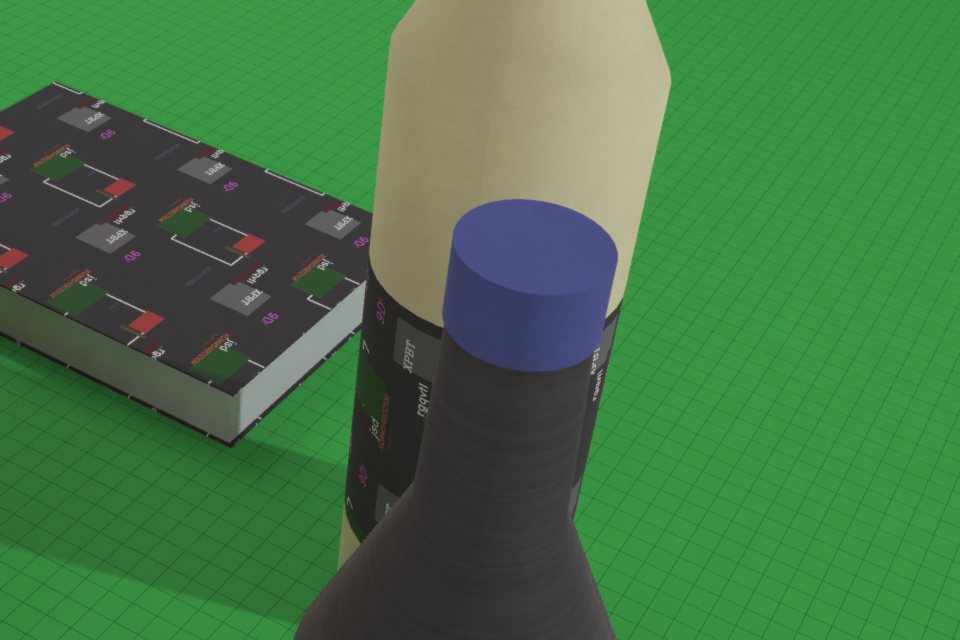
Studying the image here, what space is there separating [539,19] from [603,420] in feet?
0.990

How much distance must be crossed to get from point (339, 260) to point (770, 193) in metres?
0.283

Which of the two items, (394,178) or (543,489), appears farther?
(394,178)

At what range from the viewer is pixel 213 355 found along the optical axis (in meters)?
0.670

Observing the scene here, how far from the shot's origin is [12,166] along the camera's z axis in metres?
0.765

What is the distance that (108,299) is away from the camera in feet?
2.268

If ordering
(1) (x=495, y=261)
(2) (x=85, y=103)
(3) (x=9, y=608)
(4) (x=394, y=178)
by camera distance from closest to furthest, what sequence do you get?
(1) (x=495, y=261), (4) (x=394, y=178), (3) (x=9, y=608), (2) (x=85, y=103)

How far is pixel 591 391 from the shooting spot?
534mm

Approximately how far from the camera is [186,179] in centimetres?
77.5

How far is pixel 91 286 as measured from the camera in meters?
0.697

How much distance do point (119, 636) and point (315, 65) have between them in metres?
0.457

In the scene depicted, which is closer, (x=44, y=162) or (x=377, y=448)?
(x=377, y=448)

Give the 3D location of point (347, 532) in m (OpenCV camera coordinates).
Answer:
(-0.050, 0.080, 0.590)

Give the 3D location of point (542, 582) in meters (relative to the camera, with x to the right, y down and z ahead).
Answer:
(0.012, 0.052, 0.311)

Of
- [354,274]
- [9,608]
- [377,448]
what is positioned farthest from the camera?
[354,274]

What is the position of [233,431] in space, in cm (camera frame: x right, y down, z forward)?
(-10.5, 4.8, 66.9)

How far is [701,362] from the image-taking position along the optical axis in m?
0.758

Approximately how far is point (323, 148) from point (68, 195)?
0.167m

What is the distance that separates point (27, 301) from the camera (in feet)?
2.262

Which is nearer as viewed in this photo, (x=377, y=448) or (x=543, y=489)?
(x=543, y=489)

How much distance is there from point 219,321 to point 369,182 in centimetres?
18.6

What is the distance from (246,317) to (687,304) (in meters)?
0.233

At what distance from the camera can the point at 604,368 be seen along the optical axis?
1.762 feet
